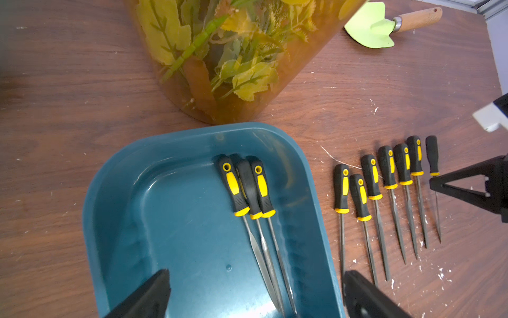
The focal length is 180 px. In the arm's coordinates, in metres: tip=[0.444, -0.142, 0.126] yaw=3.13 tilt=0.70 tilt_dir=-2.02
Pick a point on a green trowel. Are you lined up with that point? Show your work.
Green trowel: at (371, 29)
Spot straight below the gripper: (221, 237)
Offset right in the image ≈ 0.240 m
Offset up in the image ≈ 0.304 m
Image right, in the arm's axes = (cos(yaw), sin(yaw)) = (cos(3.13), sin(3.13)) = (-1.000, 0.012)
Image up, in the arm's axes = (-sin(yaw), cos(yaw)) = (-0.012, -1.000)
Move = offset right * image right + offset up * image up = 0.240 * (-1.000, 0.012) + 0.304 * (-0.012, -1.000) = (-0.244, -0.301) m
Target = tip + move = (0.444, -0.142) + (-0.244, -0.301) = (0.200, -0.443) m
Distance to move = sqrt((-0.244)^2 + (-0.301)^2) = 0.387 m
Lined up (within 0.02 m)? 0.387 >= 0.02, so no
